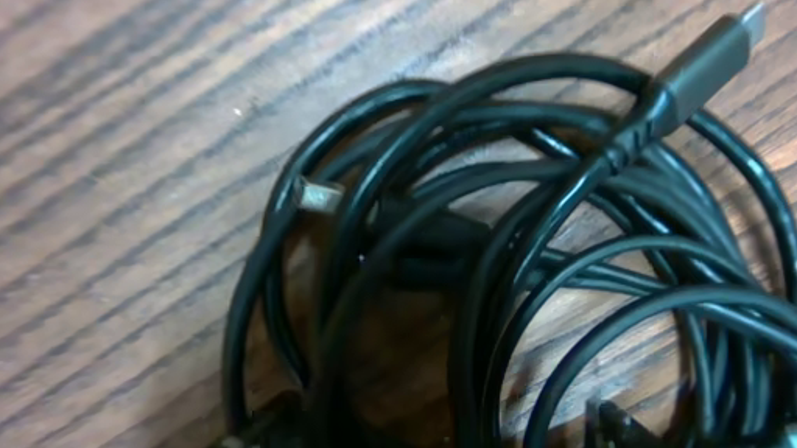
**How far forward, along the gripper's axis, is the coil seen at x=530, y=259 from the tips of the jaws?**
0.6 in

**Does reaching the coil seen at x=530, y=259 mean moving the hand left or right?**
right

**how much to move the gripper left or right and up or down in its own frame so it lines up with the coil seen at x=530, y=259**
right by 0.6 in, then up by 1.1 in

